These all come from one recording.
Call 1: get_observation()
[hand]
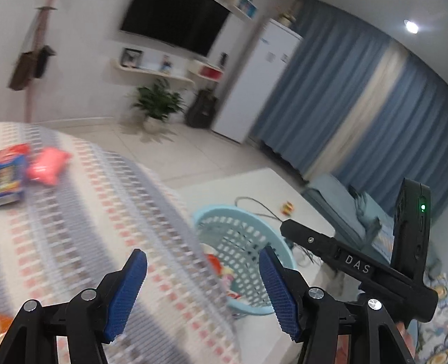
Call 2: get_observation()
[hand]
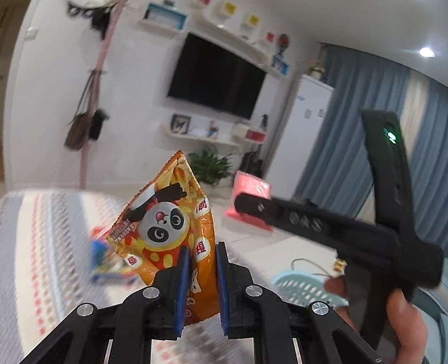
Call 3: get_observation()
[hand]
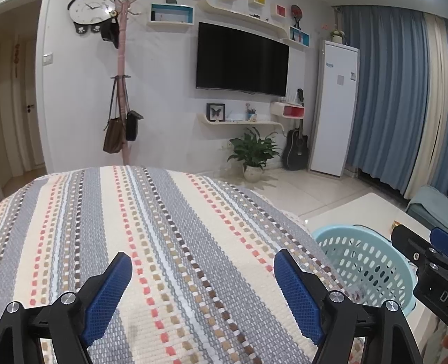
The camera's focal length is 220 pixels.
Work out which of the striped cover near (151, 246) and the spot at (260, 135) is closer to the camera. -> Pretty sure it's the striped cover near (151, 246).
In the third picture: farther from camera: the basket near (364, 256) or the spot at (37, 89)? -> The spot at (37, 89) is farther.
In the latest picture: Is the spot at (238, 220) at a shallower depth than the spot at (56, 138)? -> Yes
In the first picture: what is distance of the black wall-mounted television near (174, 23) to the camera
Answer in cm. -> Approximately 148 cm.
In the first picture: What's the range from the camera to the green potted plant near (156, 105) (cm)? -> The depth is 178 cm.
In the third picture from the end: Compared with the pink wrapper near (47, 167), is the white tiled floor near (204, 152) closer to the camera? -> No
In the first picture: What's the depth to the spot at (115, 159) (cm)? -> It's about 29 cm away.
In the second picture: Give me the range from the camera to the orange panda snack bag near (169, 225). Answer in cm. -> The camera is 12 cm from the orange panda snack bag near (169, 225).
